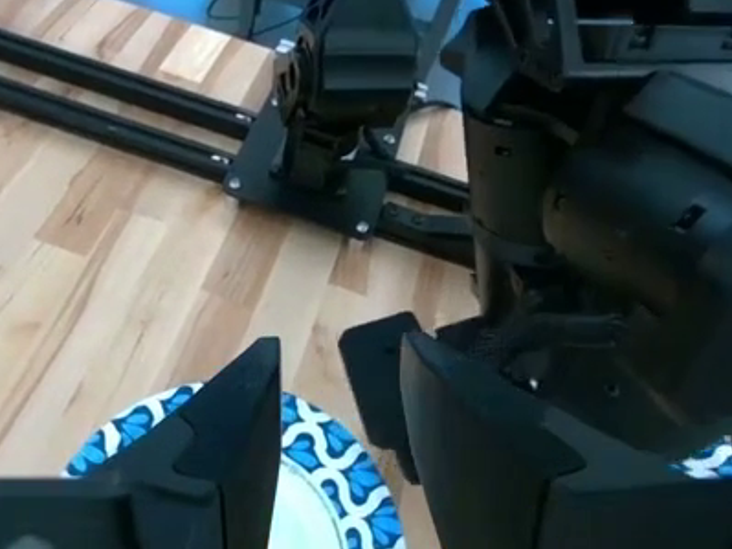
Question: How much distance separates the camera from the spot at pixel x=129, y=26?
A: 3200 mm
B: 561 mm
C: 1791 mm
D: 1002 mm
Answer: B

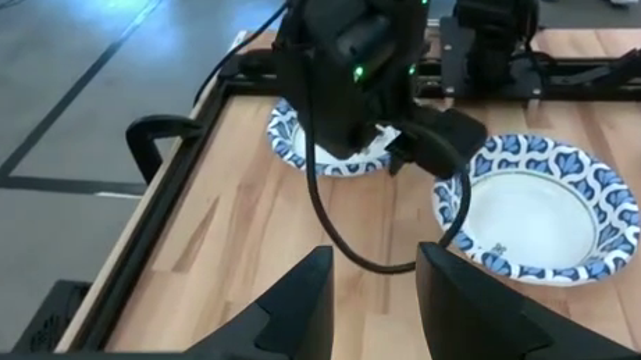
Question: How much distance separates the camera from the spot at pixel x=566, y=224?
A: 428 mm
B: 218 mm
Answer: A

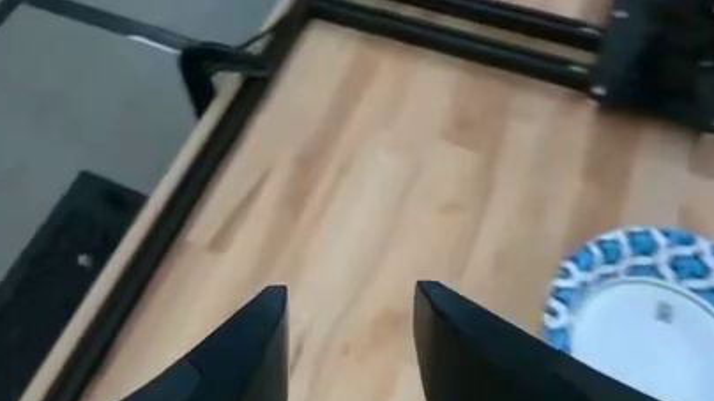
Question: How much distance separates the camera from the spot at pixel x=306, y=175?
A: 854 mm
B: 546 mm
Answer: B

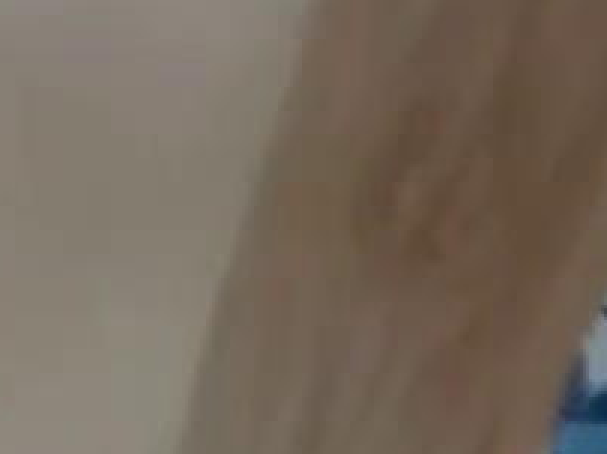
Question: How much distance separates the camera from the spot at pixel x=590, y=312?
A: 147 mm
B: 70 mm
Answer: A

